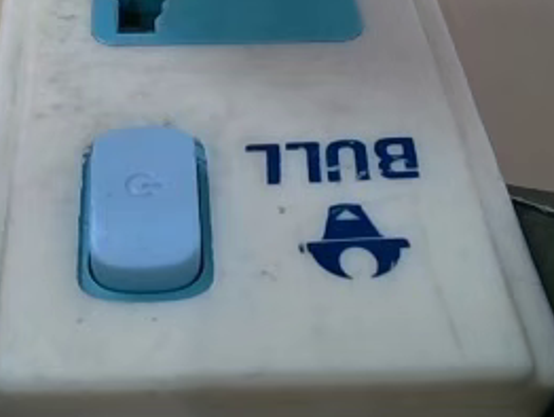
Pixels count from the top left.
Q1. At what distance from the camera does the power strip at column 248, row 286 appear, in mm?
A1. 75 mm.

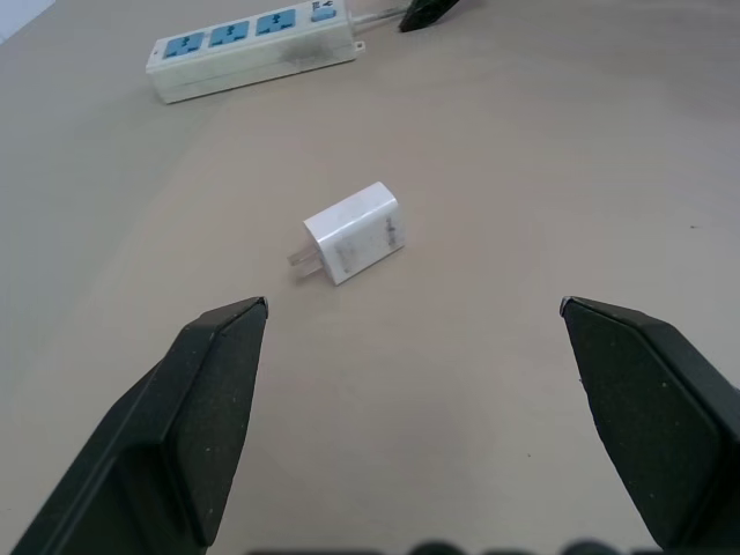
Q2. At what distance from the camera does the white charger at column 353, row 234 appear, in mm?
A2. 216 mm.

